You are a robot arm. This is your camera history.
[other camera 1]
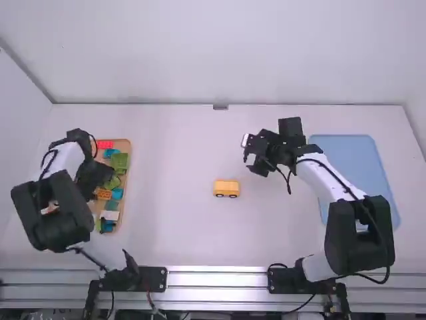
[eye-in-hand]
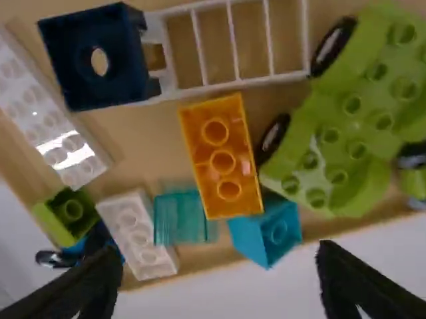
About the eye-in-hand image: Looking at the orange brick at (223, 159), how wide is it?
3.2cm.
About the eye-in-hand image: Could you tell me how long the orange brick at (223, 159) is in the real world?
6.5cm.
